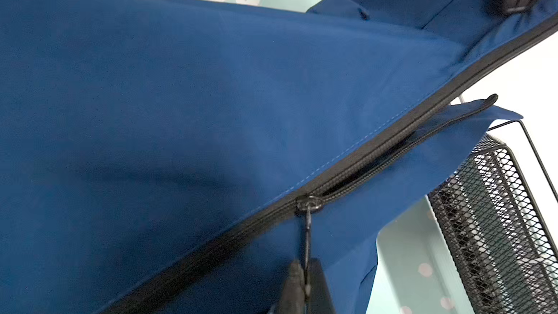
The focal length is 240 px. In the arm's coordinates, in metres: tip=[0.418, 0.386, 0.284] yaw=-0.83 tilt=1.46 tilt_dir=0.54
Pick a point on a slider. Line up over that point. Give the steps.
Slider: pixel (309, 204)
Spot straight below the gripper: (268, 289)
Gap right in the picture ≈ -0.011 m, after correcting for the viewing angle (in raw pixels, the point is right of the landing spot)
Gap up in the picture ≈ 0.024 m
Picture right, in the arm's axes = (cos(yaw), sin(yaw)) = (cos(-0.83), sin(-0.83)) = (0.675, -0.738)
Picture up, in the arm's axes = (-sin(yaw), cos(yaw)) = (0.738, 0.675)
Move = gap right * picture right + gap up * picture up = -0.011 * (0.675, -0.738) + 0.024 * (0.738, 0.675) = (0.010, 0.024) m
Goal = tip + move = (0.418, 0.386) + (0.010, 0.024) = (0.428, 0.410) m
Length of the move = sqrt(0.010^2 + 0.024^2) = 0.026 m
Lined up before moving (within 0.02 m)? 0.026 >= 0.02, so no
